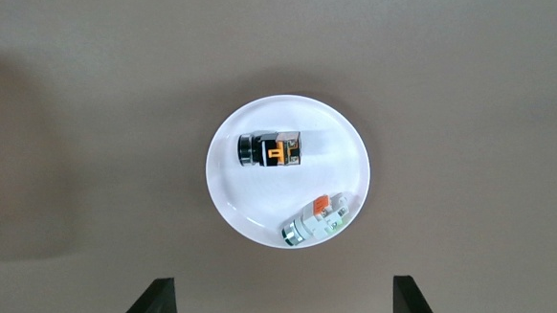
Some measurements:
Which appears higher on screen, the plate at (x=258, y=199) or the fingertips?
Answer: the plate at (x=258, y=199)
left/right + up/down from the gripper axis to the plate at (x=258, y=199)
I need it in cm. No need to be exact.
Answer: left by 5cm, then down by 3cm
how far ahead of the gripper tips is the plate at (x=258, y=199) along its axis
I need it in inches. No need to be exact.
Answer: about 11in
